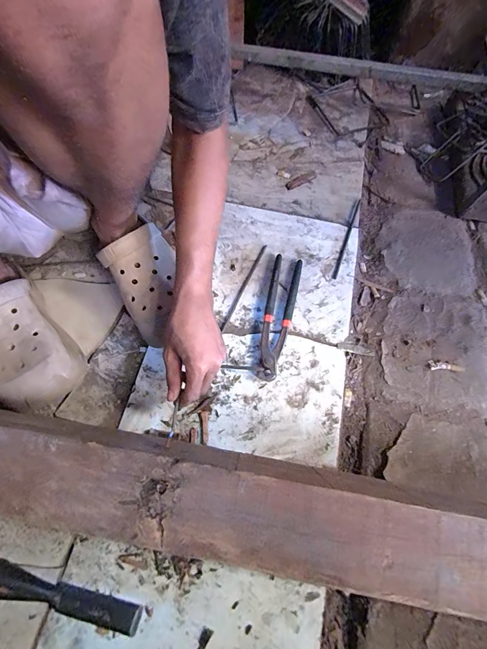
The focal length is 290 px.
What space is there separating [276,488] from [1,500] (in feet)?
0.851

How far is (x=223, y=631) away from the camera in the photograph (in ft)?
1.102

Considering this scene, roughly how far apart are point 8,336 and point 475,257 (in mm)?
780

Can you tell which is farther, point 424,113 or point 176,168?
point 424,113

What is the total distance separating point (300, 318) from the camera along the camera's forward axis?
496 millimetres

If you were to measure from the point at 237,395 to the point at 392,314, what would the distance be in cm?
30.0

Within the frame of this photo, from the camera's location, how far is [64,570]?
0.353 metres

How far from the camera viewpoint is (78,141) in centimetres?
18.7

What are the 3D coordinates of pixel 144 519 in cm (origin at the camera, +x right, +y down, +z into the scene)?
(-9.1, 18.0, 27.1)

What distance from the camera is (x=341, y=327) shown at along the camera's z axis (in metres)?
0.489

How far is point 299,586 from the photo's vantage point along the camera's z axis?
35.2cm

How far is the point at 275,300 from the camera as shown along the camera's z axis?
487 mm

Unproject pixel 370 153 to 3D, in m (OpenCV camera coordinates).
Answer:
(0.299, -0.401, 0.690)

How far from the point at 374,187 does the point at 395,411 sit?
478 mm

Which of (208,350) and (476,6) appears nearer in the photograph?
(208,350)

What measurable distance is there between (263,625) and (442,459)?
0.307 metres

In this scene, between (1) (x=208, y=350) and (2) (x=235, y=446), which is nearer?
(1) (x=208, y=350)

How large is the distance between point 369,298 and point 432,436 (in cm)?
23.3

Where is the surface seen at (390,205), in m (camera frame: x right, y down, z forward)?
(0.311, -0.250, 0.621)

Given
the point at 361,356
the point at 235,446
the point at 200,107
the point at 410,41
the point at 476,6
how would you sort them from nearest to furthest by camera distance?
the point at 200,107, the point at 235,446, the point at 361,356, the point at 476,6, the point at 410,41

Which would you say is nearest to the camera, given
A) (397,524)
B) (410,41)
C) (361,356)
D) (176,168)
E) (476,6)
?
(397,524)

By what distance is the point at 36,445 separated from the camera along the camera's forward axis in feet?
0.945

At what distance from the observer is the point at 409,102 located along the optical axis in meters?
0.760
